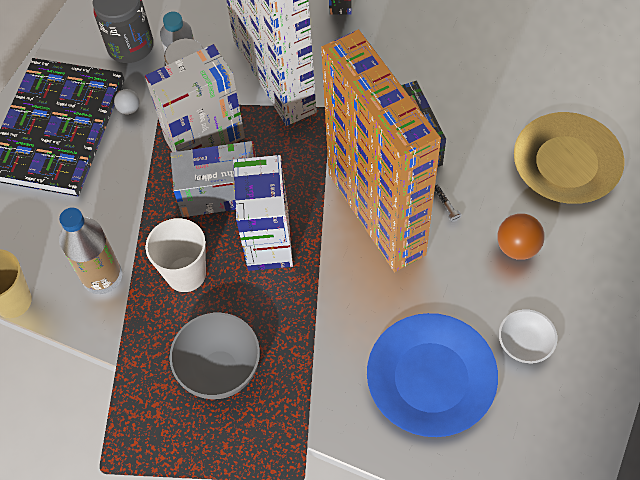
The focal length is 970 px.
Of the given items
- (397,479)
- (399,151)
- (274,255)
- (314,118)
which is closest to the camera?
(399,151)

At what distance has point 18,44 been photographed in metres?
2.473

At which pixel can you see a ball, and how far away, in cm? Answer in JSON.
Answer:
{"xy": [520, 236], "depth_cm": 136.6}

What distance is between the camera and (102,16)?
1521mm

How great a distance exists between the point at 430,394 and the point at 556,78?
578 millimetres

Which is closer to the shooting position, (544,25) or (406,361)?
(406,361)

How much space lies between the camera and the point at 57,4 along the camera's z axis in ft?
8.305

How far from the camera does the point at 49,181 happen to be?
1.490 metres

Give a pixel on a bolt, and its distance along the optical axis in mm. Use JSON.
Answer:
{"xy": [448, 205], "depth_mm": 1449}

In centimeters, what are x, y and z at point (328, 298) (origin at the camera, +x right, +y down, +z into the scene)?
(1.2, 8.4, 140.1)

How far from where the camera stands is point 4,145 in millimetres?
1525

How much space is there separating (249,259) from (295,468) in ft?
0.990

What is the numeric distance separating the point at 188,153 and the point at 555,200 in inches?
21.51

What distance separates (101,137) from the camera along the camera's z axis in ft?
5.075

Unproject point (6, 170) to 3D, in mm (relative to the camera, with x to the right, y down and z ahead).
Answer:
(-483, -107, 1503)

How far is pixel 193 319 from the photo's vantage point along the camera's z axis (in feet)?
4.376

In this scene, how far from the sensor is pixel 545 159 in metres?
1.492

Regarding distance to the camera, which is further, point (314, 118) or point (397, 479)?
point (314, 118)

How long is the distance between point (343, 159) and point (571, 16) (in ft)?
1.729
